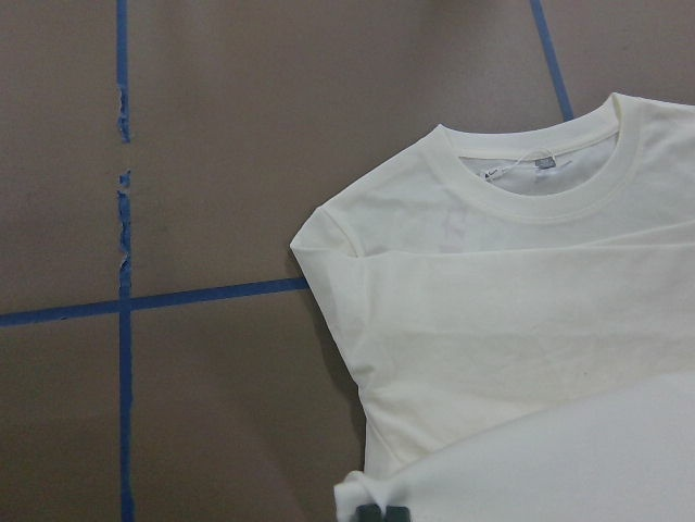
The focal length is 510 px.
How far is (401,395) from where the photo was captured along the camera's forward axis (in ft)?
1.265

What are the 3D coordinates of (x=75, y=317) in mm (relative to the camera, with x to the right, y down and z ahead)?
(-218, 42, 404)

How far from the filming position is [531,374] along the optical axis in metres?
0.393

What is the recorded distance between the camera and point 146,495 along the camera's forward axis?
36.9cm

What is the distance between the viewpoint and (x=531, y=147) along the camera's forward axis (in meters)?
0.446

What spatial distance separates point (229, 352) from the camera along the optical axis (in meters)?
0.398

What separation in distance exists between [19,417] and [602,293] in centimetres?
46.7

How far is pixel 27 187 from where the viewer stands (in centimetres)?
43.4

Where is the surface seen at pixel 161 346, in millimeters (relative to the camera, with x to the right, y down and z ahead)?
(-147, 65, 398)

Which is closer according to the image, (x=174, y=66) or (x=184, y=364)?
(x=184, y=364)

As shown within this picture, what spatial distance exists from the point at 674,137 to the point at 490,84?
170 millimetres

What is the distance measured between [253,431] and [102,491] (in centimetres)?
11.7

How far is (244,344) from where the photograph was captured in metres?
0.400

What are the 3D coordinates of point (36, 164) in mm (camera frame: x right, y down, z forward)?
(-272, -86, 439)

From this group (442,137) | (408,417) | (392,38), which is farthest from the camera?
(392,38)

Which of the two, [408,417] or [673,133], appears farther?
[673,133]

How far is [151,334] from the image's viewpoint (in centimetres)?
40.1

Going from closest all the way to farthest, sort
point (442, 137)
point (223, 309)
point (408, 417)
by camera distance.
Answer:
point (408, 417)
point (223, 309)
point (442, 137)

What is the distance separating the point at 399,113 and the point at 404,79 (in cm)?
3.6

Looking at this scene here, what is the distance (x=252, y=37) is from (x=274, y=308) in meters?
0.260

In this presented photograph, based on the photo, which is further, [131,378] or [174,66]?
[174,66]

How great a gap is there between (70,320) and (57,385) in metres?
0.051

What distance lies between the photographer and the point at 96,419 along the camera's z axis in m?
0.383
